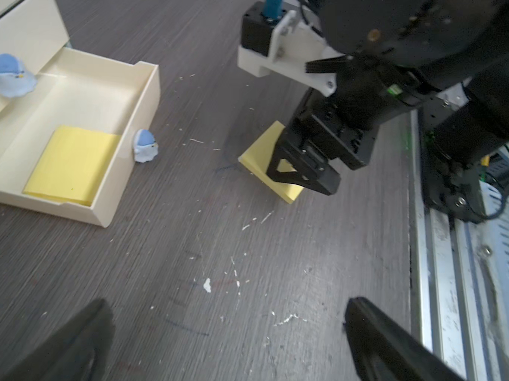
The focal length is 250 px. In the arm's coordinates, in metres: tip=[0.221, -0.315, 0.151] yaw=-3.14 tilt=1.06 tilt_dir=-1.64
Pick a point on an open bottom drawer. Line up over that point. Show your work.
Open bottom drawer: pixel (112, 68)
Spot straight below the gripper: (203, 333)
Gap right in the picture ≈ -0.123 m
Gap up in the picture ≈ 0.251 m
Picture right, in the arm's axes = (cos(yaw), sin(yaw)) = (cos(-3.14), sin(-3.14)) = (-1.000, -0.002)
Picture up, in the arm's axes = (-sin(yaw), cos(yaw)) = (0.002, -1.000)
Move = gap right · picture right + gap up · picture up = -0.123 · (-1.000, -0.002) + 0.251 · (0.002, -1.000) = (0.124, -0.251) m
Target = tip + move = (0.221, -0.315) + (0.124, -0.251) = (0.345, -0.566) m
Length of the move = √(0.124² + (-0.251)²) = 0.280 m
Lined up already (within 0.02 m)? 0.280 ≥ 0.02, so no
